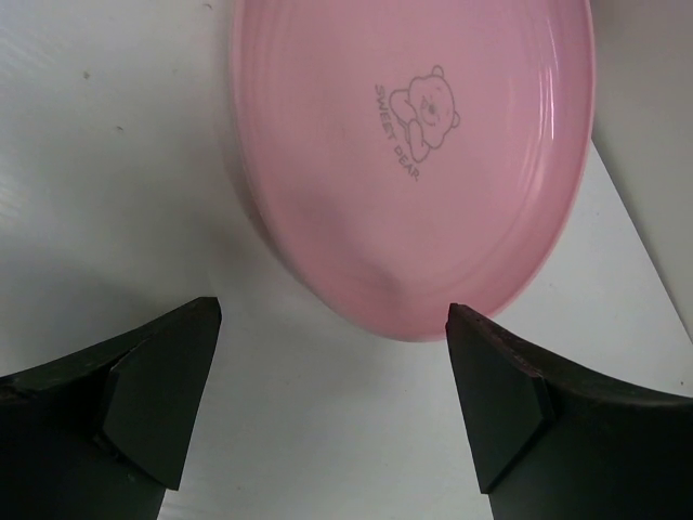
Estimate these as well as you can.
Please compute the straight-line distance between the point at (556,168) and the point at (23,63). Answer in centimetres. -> 23.2 cm.
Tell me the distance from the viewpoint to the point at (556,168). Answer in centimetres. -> 23.0 cm.
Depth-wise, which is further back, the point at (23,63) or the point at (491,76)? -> The point at (491,76).
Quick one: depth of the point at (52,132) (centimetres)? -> 11.8 cm.
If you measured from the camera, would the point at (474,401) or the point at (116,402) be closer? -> The point at (116,402).
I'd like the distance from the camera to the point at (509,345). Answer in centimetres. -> 10.2 cm.
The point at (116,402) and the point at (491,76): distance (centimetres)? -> 20.5 cm.
